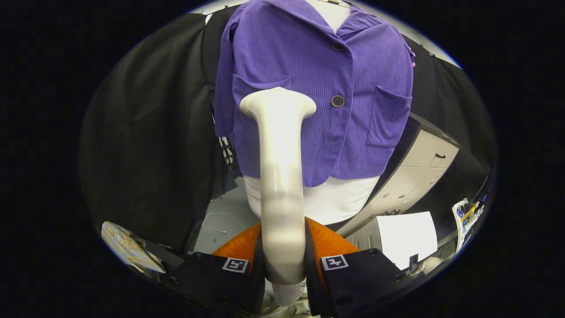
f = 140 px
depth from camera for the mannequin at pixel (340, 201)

Approximately 37.9 cm.

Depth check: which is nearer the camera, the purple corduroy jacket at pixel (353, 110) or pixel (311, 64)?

Pixel (311, 64).

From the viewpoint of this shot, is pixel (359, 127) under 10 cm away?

No.

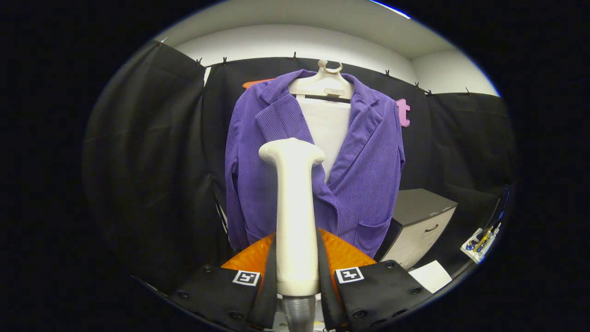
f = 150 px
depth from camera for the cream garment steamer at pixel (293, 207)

Approximately 12.2 cm.

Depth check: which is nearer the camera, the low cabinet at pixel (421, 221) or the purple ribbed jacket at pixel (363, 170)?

The purple ribbed jacket.

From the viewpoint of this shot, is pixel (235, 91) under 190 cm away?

Yes.

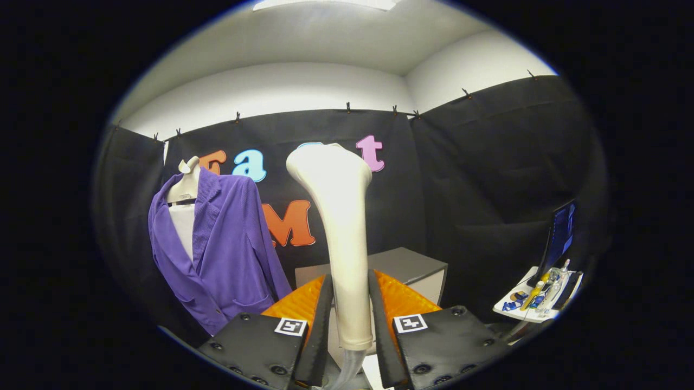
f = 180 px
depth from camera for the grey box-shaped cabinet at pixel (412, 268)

Approximately 64.8 cm.

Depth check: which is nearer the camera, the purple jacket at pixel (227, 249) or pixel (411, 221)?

The purple jacket at pixel (227, 249).

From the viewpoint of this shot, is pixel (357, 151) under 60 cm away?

No.

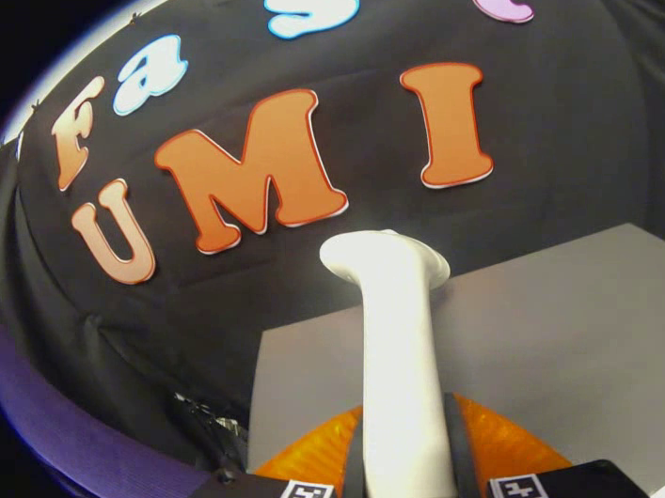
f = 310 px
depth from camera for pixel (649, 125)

Approximately 50.4 cm.

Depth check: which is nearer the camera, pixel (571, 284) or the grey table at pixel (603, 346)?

The grey table at pixel (603, 346).

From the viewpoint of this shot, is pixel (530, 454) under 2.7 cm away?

No.

